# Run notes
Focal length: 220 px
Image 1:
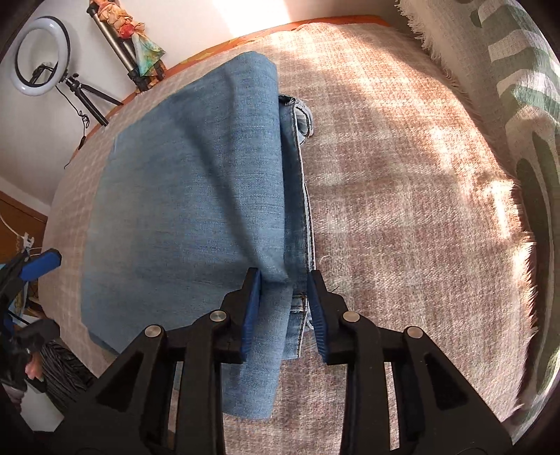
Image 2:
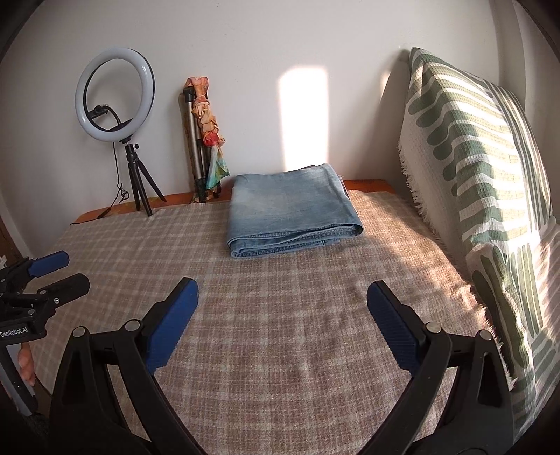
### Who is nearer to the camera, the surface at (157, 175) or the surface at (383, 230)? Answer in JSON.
{"answer": "surface at (383, 230)"}

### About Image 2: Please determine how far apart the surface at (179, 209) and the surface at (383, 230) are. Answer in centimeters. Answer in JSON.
{"answer_cm": 51.0}

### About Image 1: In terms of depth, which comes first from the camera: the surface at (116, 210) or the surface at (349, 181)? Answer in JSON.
{"answer": "surface at (349, 181)"}

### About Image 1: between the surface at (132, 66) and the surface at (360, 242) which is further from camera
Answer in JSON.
{"answer": "surface at (132, 66)"}

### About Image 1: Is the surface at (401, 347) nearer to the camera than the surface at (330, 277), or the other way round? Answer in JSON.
{"answer": "surface at (401, 347)"}

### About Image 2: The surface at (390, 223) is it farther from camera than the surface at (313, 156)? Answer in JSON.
{"answer": false}

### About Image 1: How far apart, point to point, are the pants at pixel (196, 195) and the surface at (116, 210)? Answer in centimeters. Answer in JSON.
{"answer_cm": 11.7}

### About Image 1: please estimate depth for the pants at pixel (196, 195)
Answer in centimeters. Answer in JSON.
{"answer_cm": 14.1}

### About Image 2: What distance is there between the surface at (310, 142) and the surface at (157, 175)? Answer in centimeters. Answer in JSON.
{"answer_cm": 47.8}

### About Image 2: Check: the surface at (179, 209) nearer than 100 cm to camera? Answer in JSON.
{"answer": true}

